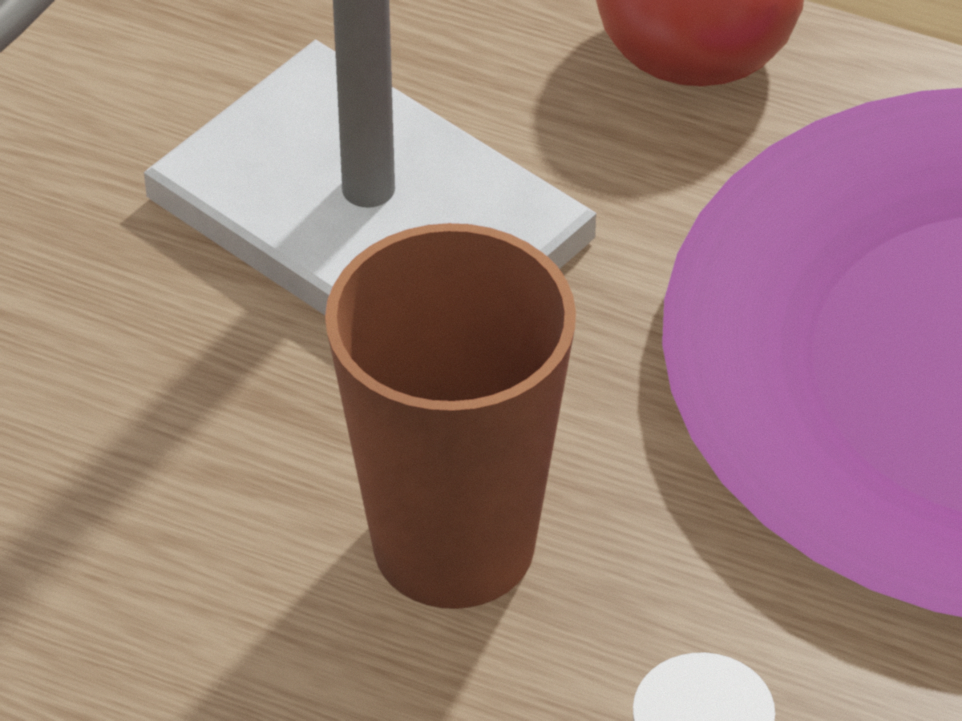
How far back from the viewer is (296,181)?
1048 mm

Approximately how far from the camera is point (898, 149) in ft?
3.48

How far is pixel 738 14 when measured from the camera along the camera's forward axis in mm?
1053

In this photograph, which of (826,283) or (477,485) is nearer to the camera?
(477,485)

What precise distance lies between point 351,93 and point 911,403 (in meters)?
0.19

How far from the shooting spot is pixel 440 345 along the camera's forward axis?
0.95 m

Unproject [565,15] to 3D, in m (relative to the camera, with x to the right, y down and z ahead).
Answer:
(0.028, -0.114, 1.118)

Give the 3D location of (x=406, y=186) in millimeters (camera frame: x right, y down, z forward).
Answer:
(-23, -54, 1046)

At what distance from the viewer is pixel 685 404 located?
0.99 metres

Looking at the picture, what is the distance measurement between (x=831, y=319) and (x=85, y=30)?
271mm

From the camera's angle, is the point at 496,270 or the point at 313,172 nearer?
the point at 496,270

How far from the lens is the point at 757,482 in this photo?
3.183 ft

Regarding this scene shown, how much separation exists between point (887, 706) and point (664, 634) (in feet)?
0.21

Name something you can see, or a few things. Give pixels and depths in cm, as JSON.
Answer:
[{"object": "cup", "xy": [460, 456], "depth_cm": 89.5}]

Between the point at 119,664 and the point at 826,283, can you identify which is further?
the point at 826,283

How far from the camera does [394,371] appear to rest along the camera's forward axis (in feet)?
3.10

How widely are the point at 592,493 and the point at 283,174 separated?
0.15 meters

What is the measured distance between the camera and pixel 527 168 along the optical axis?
42.21 inches
